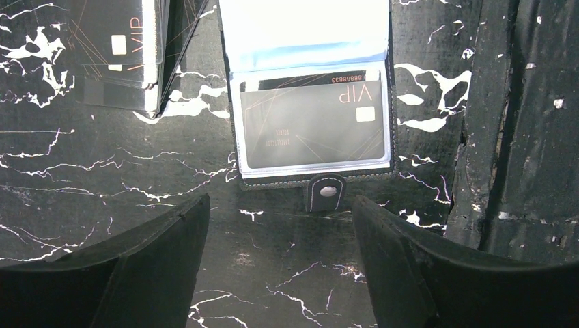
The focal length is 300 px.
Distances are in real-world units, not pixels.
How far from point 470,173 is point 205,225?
0.18 metres

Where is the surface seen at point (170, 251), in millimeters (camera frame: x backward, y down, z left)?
(-99, 29, 38)

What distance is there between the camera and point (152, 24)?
6.72 inches

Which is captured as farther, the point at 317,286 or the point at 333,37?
the point at 317,286

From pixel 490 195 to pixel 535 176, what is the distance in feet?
0.09

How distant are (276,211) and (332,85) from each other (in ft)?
0.29

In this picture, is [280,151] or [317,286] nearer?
[280,151]

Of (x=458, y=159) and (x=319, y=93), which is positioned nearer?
(x=319, y=93)

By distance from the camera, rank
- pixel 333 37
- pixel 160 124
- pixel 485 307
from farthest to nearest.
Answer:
pixel 160 124 → pixel 333 37 → pixel 485 307

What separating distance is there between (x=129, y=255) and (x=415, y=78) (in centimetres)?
18.1

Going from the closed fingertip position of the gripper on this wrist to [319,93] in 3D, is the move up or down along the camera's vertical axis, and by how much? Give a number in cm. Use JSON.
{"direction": "up", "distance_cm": 6.2}

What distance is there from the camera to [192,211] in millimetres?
123

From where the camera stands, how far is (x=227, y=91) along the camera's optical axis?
0.19 meters

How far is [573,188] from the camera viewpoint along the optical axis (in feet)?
0.63

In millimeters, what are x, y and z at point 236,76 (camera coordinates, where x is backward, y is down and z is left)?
(-180, -55, 29)

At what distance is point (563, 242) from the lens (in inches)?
7.74

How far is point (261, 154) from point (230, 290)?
4.08 inches

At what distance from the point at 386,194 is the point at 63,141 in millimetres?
223

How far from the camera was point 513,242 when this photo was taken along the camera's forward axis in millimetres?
201

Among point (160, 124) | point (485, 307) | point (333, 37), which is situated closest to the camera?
point (485, 307)

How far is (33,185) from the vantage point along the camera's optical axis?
0.679ft

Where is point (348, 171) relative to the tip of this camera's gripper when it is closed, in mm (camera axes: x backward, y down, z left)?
(-37, -15, -43)

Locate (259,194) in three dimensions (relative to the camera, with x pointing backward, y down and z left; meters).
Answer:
(-0.200, 0.019, 0.016)

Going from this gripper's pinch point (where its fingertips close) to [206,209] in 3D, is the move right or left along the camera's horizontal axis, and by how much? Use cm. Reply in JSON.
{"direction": "left", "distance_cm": 3.6}

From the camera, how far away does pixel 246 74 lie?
179 mm

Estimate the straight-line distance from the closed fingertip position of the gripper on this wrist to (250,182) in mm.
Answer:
48

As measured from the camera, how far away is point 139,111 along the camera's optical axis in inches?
7.64
